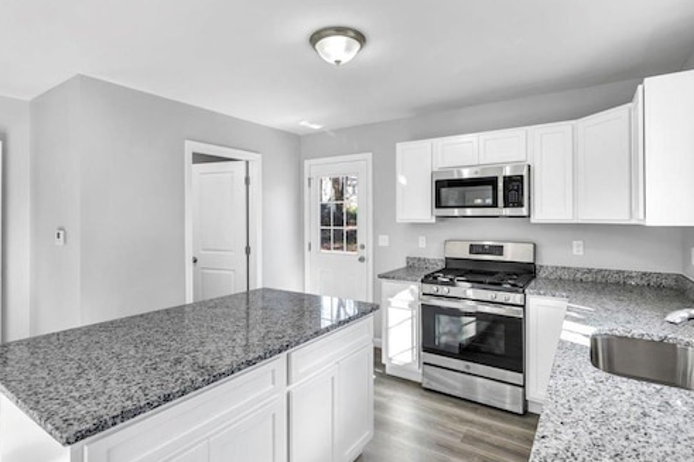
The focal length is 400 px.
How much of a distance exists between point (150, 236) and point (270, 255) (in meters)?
1.46

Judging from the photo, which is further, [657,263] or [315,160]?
[315,160]

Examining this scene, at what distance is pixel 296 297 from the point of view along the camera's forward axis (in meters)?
2.49

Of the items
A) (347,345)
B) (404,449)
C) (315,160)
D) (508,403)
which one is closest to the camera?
(347,345)

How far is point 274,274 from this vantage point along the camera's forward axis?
15.0 feet

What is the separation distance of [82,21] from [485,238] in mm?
3376

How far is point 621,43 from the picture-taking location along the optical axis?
241 centimetres

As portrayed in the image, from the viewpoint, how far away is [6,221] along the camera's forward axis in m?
3.26

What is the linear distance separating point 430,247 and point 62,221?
317 cm

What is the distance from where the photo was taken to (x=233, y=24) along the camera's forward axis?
209 cm

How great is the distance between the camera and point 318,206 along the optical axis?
4808 millimetres

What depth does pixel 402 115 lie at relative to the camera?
159 inches

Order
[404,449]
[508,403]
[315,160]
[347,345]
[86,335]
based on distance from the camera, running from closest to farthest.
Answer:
[86,335]
[347,345]
[404,449]
[508,403]
[315,160]

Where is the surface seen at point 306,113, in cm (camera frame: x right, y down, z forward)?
(-41, -118, 393)

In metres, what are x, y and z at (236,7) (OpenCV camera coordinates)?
(-0.55, -1.11, 1.93)

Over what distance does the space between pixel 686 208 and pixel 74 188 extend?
370cm

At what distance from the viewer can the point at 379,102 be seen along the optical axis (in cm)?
359

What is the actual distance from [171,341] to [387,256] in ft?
9.47

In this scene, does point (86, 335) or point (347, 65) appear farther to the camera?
point (347, 65)

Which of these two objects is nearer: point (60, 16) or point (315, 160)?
point (60, 16)

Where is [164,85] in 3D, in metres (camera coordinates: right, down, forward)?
(-1.43, -1.15, 3.05)

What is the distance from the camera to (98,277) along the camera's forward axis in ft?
9.55

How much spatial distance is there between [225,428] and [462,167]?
2777mm
